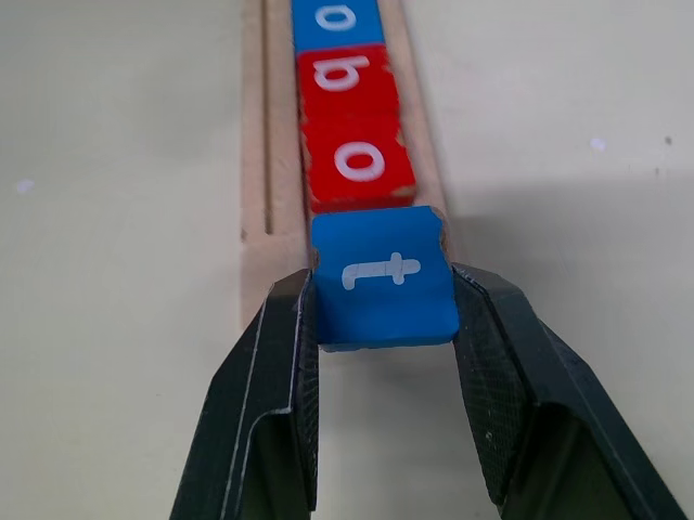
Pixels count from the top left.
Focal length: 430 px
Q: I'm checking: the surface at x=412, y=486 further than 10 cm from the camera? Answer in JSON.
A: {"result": false}
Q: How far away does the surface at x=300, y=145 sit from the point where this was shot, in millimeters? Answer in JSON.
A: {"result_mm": 134}
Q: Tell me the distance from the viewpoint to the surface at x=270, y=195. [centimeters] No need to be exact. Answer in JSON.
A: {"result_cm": 13}
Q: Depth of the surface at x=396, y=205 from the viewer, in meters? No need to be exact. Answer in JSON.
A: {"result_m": 0.12}
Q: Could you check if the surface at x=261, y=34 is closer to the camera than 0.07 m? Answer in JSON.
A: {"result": false}
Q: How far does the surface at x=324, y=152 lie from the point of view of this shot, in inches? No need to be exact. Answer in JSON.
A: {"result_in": 5}
